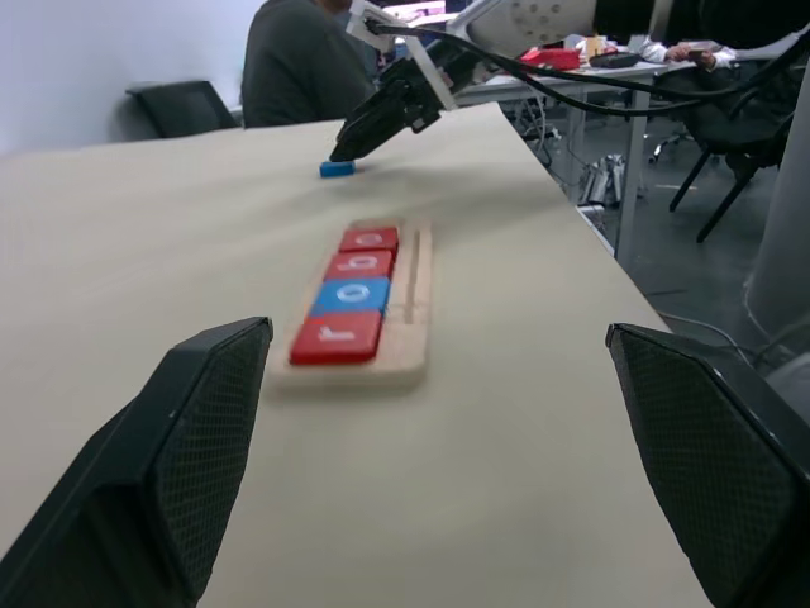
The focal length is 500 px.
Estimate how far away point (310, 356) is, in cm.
18.0
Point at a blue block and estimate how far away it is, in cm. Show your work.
Location: (356, 294)
Edge pixels: (316, 297), (388, 295)
Span in the image = sqrt((388 - 316)^2 + (297 - 295)^2) = 72 px
True span ≈ 3.2 cm
Depth = focal length * true span / span in the image = 500 * 3.2 / 72 = 22.2 cm
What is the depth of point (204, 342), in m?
0.079
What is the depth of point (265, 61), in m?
0.920
